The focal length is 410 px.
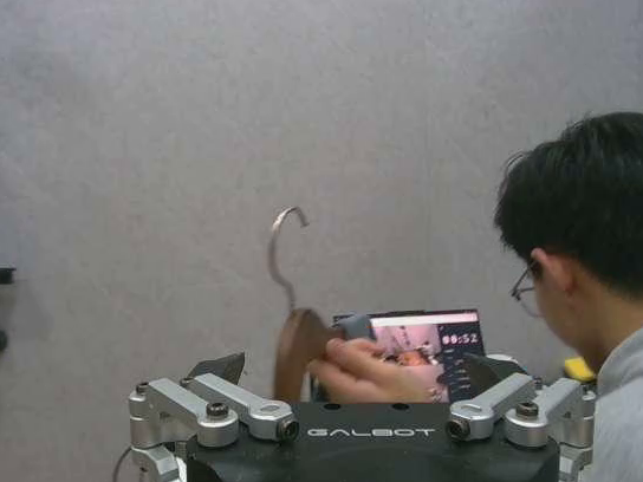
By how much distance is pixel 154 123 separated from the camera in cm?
100.1

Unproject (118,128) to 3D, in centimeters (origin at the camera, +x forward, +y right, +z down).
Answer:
(99.4, -48.2, -26.8)

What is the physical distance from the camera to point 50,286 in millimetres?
969

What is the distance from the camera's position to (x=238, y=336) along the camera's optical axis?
3.273 ft

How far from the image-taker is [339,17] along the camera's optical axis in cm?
104.4

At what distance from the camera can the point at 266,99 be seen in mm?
1024

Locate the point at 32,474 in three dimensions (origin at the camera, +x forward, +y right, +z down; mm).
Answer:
(952, -670, 543)

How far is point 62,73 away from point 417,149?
2.871 ft

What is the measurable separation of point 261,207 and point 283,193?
63mm

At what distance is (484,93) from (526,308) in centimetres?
57.7

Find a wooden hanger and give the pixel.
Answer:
(293,345)

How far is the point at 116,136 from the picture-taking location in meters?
0.99

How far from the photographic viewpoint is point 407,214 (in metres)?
1.04

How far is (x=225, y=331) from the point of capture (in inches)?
39.22

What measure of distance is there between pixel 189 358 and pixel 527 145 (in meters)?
1.01
